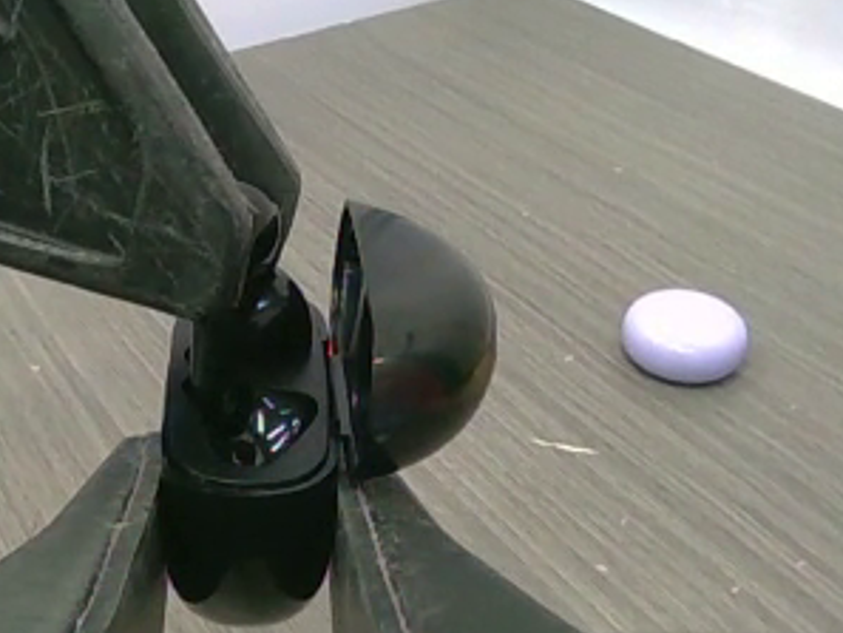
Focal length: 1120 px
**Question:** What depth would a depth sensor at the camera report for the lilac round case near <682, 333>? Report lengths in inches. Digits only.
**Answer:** 17.5

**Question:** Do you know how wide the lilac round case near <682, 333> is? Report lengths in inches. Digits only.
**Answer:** 1.9

